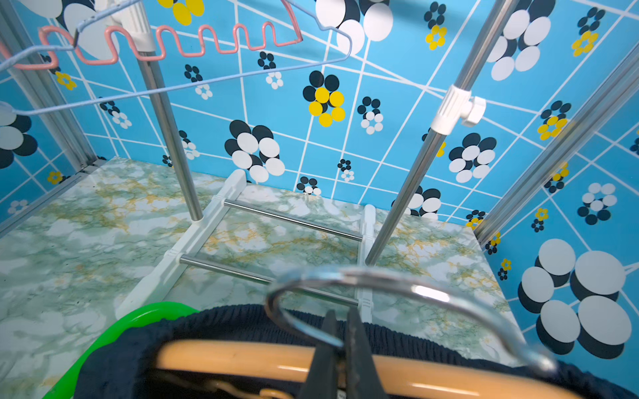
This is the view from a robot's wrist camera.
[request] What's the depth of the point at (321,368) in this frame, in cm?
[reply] 6.3 cm
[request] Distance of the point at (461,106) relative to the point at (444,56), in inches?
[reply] 10.2 in
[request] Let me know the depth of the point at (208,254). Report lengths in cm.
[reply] 50.0 cm
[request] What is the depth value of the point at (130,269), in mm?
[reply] 445 mm
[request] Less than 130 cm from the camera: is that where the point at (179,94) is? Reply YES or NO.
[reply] YES
